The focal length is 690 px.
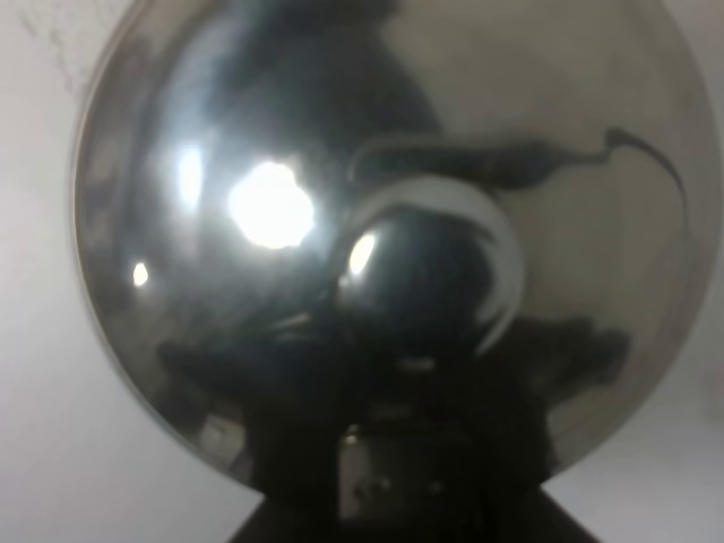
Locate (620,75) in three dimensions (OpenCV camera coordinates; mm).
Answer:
(62, -48, 170)

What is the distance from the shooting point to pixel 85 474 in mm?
190

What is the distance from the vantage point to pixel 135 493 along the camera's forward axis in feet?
0.628

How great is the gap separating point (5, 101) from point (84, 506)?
0.358 ft

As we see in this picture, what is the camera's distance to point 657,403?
19.1 cm

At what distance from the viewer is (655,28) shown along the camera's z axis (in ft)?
0.564

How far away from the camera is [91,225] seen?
17.2 cm

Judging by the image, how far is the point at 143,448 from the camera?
0.189 m

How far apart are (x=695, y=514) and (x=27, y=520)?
187 mm

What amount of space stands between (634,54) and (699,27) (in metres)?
0.018

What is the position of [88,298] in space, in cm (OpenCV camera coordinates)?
(-7.1, 0.6, 17.8)

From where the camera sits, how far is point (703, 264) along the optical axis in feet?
0.603

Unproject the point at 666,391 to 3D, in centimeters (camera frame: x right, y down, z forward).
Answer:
(8.3, 3.2, 19.0)

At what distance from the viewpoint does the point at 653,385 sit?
190mm

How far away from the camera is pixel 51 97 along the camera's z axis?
0.563ft

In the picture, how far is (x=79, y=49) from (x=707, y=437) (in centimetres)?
19.4

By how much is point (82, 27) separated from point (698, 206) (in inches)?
6.31

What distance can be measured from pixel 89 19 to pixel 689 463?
19.6cm
